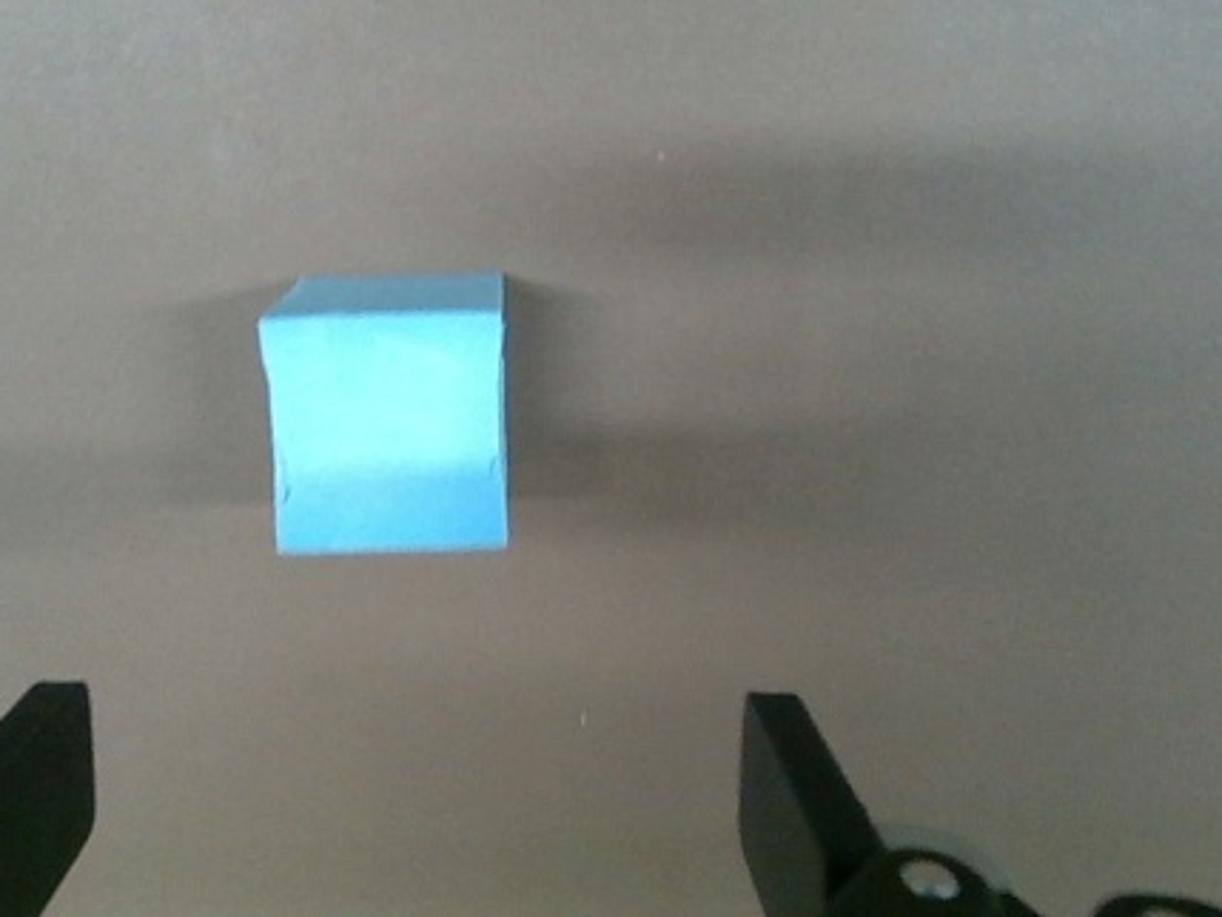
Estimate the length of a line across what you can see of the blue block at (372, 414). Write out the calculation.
Physical size ≈ 5.6 cm
Edge pixels: (270, 416), (501, 412)
Size in the image = √((501 - 270)² + (416 - 412)²) = 231 px
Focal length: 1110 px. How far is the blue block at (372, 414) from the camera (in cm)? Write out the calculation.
Distance = focal length · physical size / size in the image = 1110 · 5.6 / 231 = 26.9 cm
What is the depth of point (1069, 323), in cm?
33.1
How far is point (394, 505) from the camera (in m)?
0.272
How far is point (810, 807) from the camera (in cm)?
11.9
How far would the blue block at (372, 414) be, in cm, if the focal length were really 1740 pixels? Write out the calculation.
Distance = focal length · physical size / size in the image = 1740 · 5.6 / 231 = 42.2 cm
